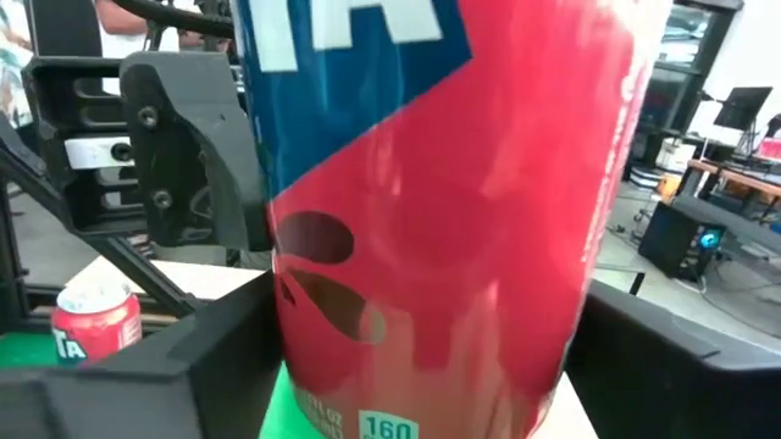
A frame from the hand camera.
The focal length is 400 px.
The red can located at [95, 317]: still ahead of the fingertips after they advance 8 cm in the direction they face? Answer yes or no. yes
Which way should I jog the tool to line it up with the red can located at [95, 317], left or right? left
